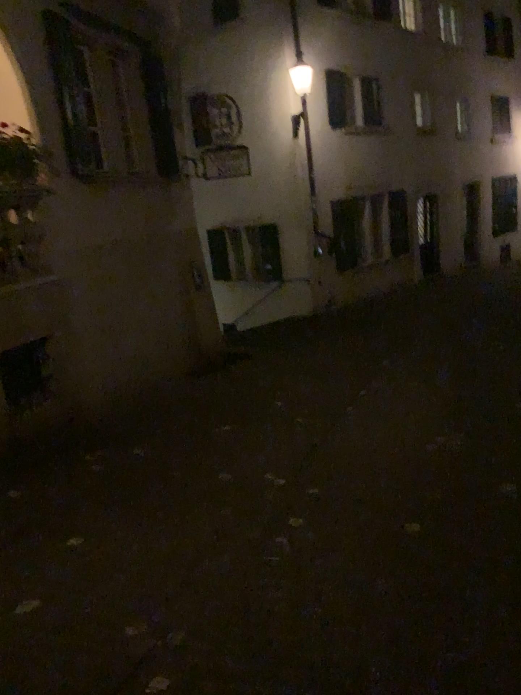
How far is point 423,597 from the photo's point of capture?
2.62 metres

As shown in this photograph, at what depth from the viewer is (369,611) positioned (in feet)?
8.41

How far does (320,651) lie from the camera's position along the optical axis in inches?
91.6

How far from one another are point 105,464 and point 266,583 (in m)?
2.25

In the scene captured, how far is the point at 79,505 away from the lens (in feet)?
13.0

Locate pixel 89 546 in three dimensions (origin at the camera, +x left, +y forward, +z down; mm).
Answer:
(993, 3387, 1204)

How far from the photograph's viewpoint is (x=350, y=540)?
3.25 m

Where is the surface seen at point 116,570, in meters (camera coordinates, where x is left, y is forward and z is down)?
(0.77, 3.11, 1.24)

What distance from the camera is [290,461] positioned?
182 inches

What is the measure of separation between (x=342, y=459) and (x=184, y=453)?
4.38 feet

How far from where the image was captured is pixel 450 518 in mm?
3391

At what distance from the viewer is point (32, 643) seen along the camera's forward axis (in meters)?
2.52

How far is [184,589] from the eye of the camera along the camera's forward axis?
9.50ft

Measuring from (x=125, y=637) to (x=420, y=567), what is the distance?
1.45 m

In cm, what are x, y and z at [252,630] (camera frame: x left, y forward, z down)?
(3, 251, 126)
